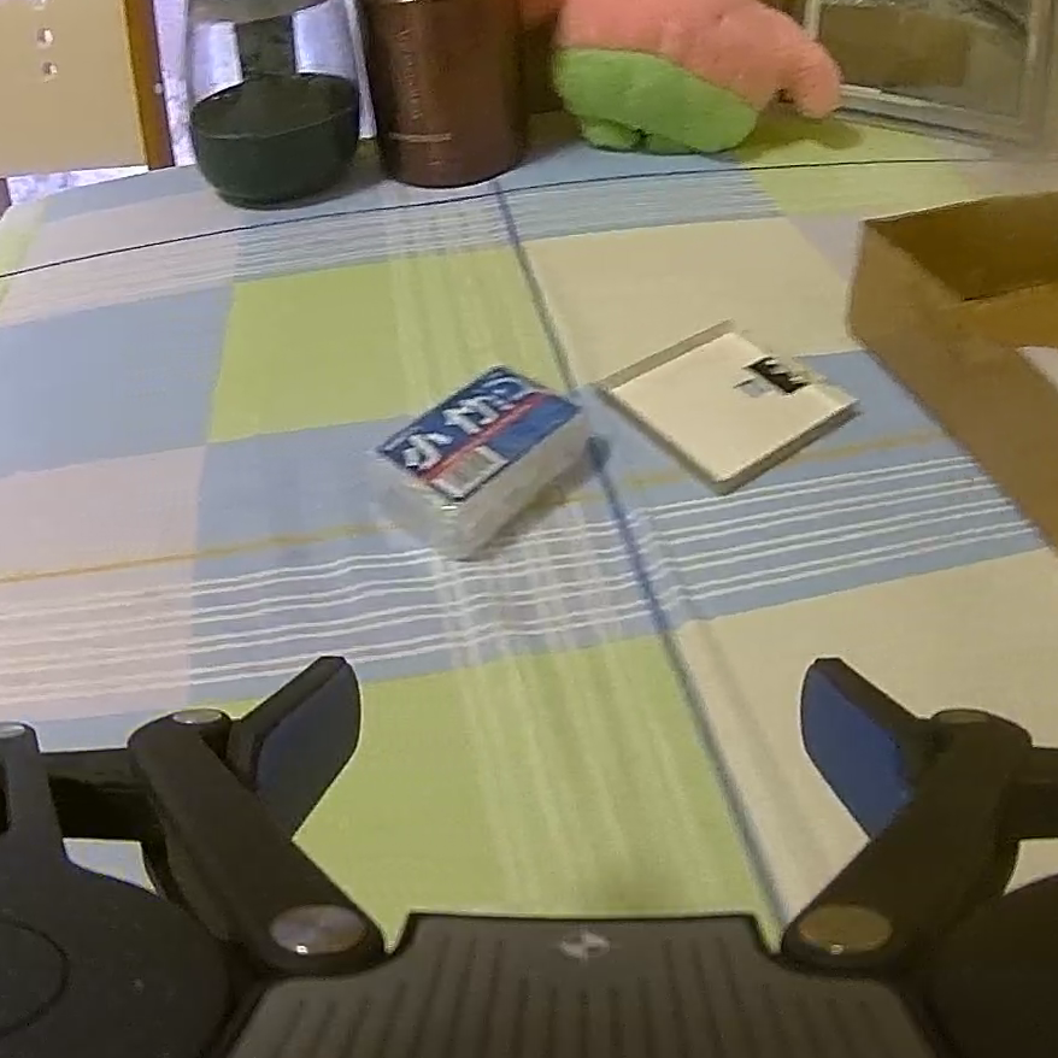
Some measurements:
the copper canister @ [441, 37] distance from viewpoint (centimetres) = 52.3
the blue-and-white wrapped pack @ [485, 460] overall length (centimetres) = 8.3
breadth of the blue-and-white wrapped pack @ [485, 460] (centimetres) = 5.7
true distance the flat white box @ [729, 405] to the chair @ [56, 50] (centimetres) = 112.9
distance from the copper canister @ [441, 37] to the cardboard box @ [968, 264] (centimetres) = 34.7
